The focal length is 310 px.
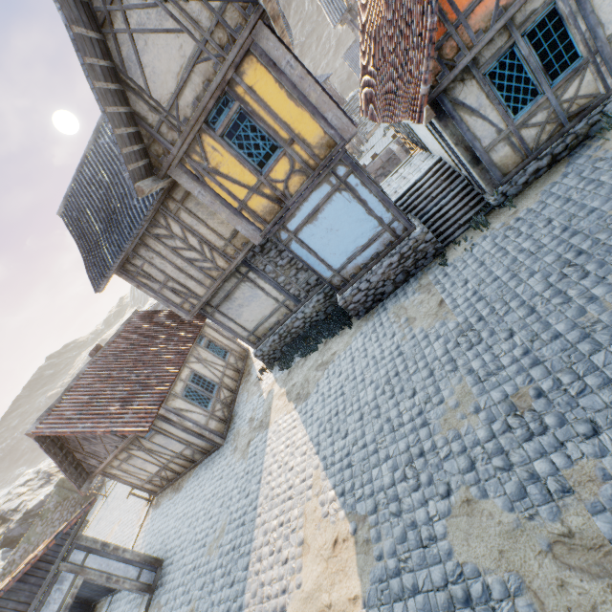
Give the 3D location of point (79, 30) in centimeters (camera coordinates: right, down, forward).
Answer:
(-432, -528, 585)

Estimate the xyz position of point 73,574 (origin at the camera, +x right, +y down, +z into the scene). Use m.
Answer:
(-6.77, 7.80, 8.90)

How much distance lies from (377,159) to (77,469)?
2312cm

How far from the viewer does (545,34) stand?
6.24 metres

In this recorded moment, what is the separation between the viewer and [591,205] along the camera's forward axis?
19.6 feet

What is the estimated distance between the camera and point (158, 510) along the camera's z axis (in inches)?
536

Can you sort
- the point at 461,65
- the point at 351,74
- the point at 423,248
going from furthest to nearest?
the point at 351,74, the point at 423,248, the point at 461,65

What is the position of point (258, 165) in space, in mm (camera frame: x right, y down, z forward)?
(-1229, -3637, 7945)

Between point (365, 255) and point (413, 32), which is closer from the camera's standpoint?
point (413, 32)

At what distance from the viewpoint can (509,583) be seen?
3.73 meters

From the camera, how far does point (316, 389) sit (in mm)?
9539

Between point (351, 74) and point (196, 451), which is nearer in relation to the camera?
point (196, 451)

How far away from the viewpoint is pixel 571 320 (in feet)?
16.3

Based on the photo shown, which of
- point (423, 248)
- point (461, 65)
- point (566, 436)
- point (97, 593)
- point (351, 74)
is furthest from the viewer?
point (351, 74)

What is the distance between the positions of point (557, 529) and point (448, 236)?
7005 mm

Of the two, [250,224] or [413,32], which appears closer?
[413,32]

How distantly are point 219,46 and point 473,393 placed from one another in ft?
28.8

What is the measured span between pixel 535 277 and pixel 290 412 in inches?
297

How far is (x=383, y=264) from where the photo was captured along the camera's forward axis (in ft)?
29.6

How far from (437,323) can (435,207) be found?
3957mm

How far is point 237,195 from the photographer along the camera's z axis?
27.4 ft

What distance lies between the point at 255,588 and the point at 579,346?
26.1 ft

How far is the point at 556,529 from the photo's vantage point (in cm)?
370
